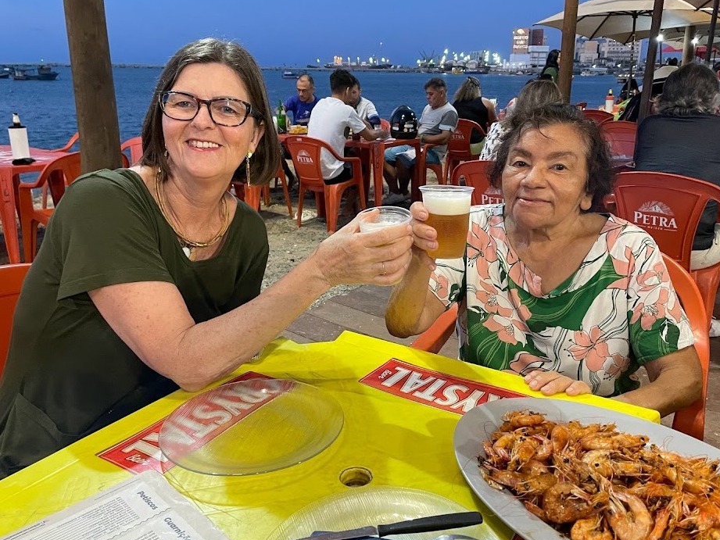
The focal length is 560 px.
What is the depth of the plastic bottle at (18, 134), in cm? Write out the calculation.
Edge pixels: (14, 112), (22, 160)
True span ~ 39.1 cm
Span in the image = sqrt((22 - 14)**2 + (160 - 112)**2) = 49 px
Depth = focal length * true span / span in the image = 560 * 39.1 / 49 = 446.9 cm
